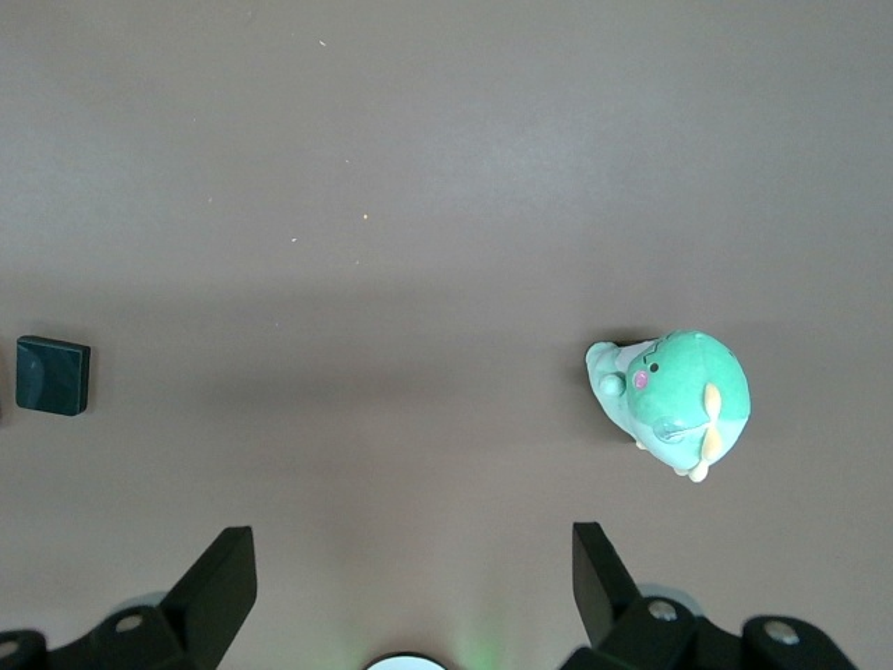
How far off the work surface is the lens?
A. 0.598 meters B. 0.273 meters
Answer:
A.
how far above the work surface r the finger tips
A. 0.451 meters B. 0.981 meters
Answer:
A.
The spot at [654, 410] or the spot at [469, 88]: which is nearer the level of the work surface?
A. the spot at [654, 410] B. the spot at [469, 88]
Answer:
B.
